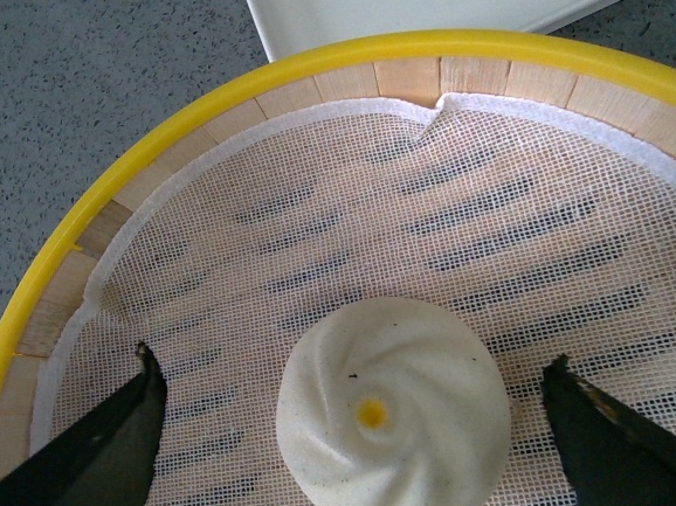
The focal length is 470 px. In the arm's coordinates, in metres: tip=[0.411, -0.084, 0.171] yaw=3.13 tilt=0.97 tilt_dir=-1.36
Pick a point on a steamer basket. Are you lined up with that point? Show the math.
Steamer basket: at (632, 94)
Going straight down, the gripper lands at: (352, 383)
Error right in the picture ~ 0.069 m
Error up in the picture ~ 0.064 m
Picture right, in the arm's axes = (cos(yaw), sin(yaw)) = (cos(3.13), sin(3.13)) = (-1.000, 0.012)
Picture up, in the arm's axes = (-sin(yaw), cos(yaw)) = (-0.012, -1.000)
Move = error right * picture right + error up * picture up = 0.069 * (-1.000, 0.012) + 0.064 * (-0.012, -1.000) = (-0.070, -0.063) m
Target = tip + move = (0.411, -0.084) + (-0.070, -0.063) = (0.341, -0.147) m
Length of the move = sqrt((-0.070)**2 + (-0.063)**2) = 0.094 m
Lined up (within 0.02 m)? 0.094 >= 0.02, so no
